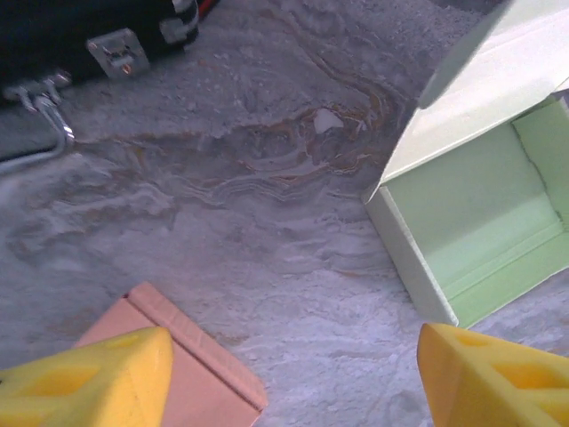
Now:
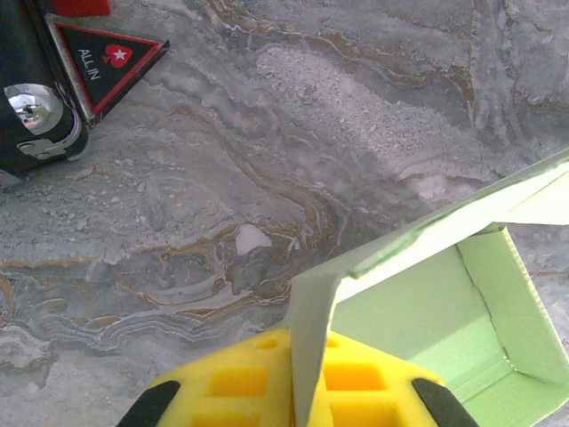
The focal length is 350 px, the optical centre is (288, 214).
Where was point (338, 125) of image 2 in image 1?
[395, 27]
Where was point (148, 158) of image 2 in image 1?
[241, 54]
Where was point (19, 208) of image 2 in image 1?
[143, 92]
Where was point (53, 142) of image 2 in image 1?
[183, 24]
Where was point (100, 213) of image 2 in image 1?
[205, 97]
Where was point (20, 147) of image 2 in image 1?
[161, 25]
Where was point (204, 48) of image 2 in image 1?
out of view
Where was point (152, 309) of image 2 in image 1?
[250, 174]
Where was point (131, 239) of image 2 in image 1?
[231, 118]
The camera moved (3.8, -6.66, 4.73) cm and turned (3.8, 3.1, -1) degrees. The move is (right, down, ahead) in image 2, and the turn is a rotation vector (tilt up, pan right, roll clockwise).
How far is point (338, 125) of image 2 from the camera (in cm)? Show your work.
In image 1: (395, 27)
Lens distortion: small
Corrected for the turn = (395, 27) rotated by (-3.8, -3.1, 1) degrees = (374, 60)
Parallax in y = 60 − 125 = -65 px
Pixels from centre = 60 − 214 = -154 px
Depth = (focal length × move down − pixels from centre × move ahead) ÷ parallax = (350 × (-6.66) − (-154) × 4.73) ÷ (-65) = (-2331 − (-728.42)) ÷ (-65) = -1602.58 ÷ (-65) = 24.7 cm
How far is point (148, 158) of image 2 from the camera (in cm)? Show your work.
In image 1: (241, 54)
Lens distortion: small
Corrected for the turn = (241, 54) rotated by (-3.8, -3.1, 1) degrees = (226, 79)
Parallax in y = 79 − 158 = -79 px
Pixels from centre = 79 − 214 = -135 px
Depth = (focal length × move down − pixels from centre × move ahead) ÷ parallax = (350 × (-6.66) − (-135) × 4.73) ÷ (-79) = (-2331 − (-638.55)) ÷ (-79) = -1692.45 ÷ (-79) = 21.4 cm
